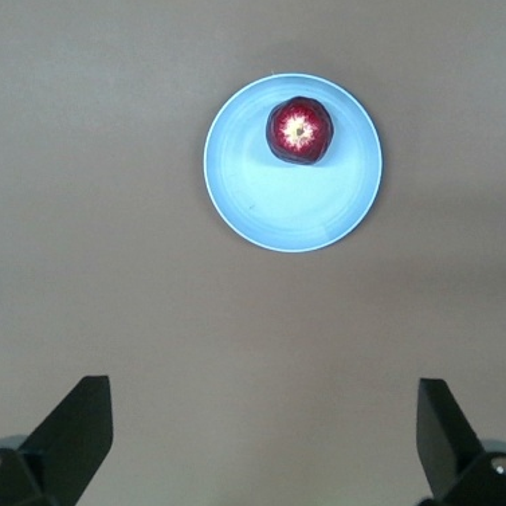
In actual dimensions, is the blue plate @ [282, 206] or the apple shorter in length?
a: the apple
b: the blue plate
a
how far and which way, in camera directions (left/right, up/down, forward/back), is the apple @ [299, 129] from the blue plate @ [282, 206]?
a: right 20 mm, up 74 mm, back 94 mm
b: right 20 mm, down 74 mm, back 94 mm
a
